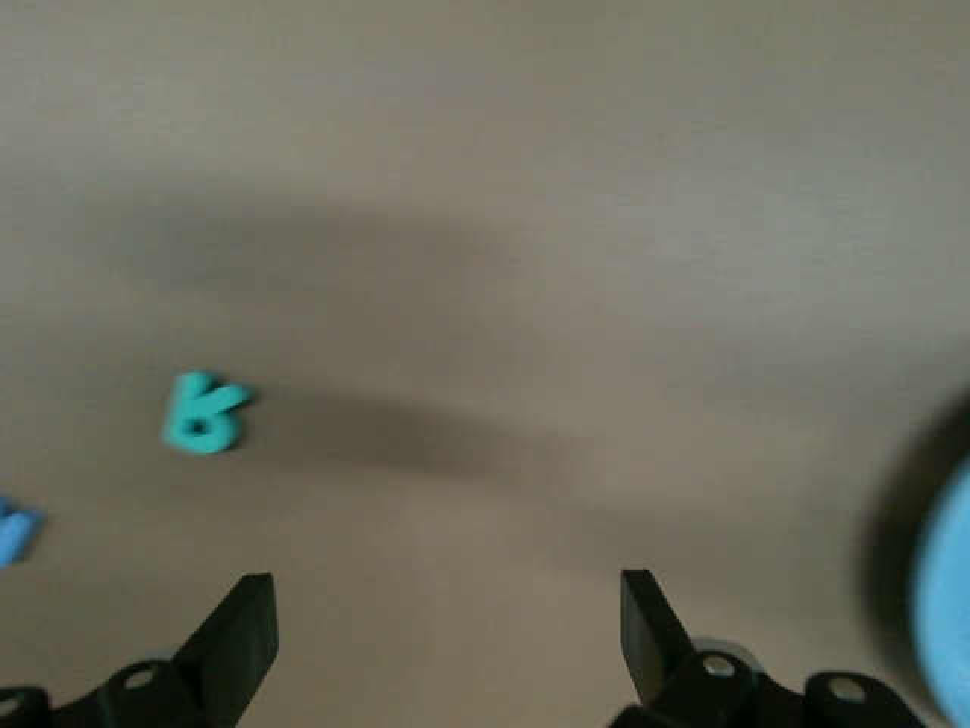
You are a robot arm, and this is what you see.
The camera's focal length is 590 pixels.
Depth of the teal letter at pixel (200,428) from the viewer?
About 10.0 inches
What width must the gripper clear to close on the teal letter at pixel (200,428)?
About 1.1 inches
